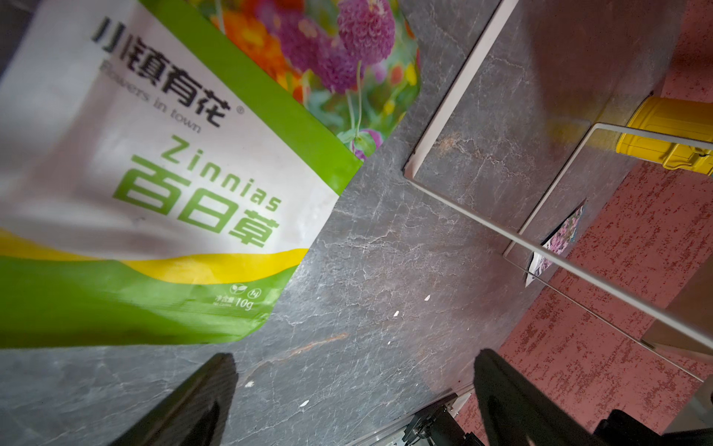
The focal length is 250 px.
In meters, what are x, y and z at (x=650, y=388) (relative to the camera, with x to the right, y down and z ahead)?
(0.668, 0.353, 0.563)

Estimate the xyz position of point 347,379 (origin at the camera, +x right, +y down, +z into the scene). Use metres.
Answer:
(-0.007, 0.153, 0.259)

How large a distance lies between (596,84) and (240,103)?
1.252 feet

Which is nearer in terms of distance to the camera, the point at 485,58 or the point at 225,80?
the point at 225,80

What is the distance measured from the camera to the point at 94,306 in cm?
9.4

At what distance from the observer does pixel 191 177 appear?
0.091 meters

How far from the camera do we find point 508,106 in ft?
0.666

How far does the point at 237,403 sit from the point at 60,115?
7.25 inches

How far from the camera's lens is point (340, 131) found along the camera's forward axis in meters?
0.117

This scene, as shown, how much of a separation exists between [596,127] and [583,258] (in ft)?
1.698

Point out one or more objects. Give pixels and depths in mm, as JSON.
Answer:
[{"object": "bare grey floor", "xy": [366, 271], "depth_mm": 195}]

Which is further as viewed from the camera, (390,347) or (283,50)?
(390,347)

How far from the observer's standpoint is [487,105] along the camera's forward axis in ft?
0.615

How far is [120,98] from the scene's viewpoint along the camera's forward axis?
0.072 meters

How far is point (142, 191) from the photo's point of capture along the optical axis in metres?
0.086

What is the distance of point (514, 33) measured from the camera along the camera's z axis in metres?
0.169

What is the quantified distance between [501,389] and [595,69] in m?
0.344

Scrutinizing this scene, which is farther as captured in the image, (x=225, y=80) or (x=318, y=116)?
(x=318, y=116)
